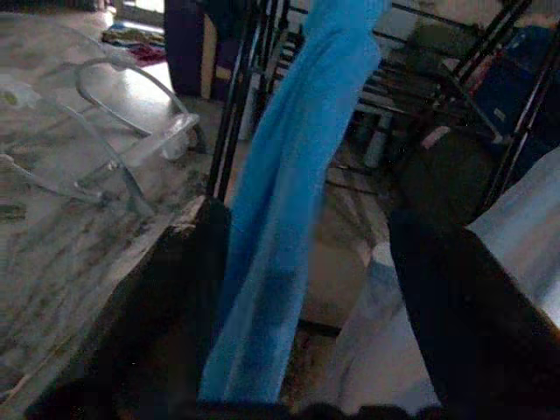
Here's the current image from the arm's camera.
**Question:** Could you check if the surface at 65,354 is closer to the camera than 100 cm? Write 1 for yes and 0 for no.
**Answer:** 1

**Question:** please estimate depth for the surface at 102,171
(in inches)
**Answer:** Roughly 42.1 in.

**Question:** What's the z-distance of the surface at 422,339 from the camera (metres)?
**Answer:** That's 0.081 m.

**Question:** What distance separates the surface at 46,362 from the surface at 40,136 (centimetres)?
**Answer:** Somewhere around 76.5 cm.

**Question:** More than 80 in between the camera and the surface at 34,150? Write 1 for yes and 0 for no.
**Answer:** 0

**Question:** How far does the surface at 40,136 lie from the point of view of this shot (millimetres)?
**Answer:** Its depth is about 1126 mm.

